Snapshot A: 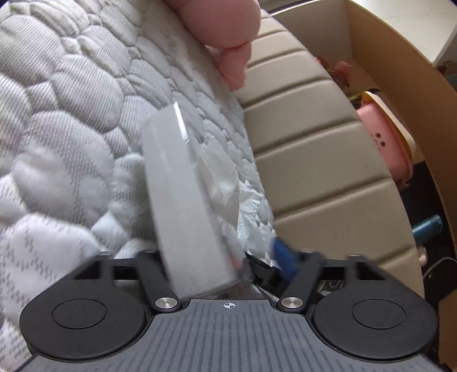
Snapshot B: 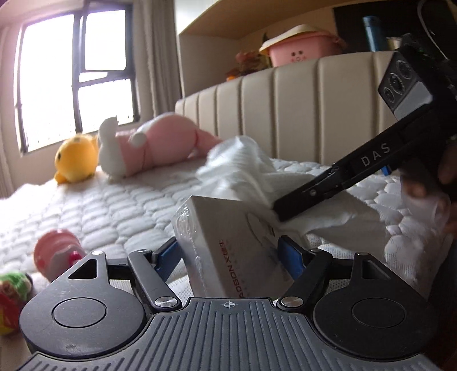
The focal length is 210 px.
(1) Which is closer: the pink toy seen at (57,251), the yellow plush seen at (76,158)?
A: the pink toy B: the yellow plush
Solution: A
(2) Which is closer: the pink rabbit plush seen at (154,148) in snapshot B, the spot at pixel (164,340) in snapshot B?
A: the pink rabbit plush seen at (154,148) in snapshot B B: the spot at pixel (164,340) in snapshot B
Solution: B
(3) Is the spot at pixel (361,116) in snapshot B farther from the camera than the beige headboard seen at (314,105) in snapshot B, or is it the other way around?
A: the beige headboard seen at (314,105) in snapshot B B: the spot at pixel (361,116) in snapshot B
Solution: A
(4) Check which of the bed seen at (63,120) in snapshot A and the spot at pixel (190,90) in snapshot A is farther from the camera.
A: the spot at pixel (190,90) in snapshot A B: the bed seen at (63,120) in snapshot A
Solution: A
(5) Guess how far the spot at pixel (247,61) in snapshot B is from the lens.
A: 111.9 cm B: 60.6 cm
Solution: A
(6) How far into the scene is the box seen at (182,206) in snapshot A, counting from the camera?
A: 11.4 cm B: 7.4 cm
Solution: A
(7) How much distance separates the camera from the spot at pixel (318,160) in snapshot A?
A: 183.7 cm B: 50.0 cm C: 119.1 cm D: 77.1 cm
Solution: B
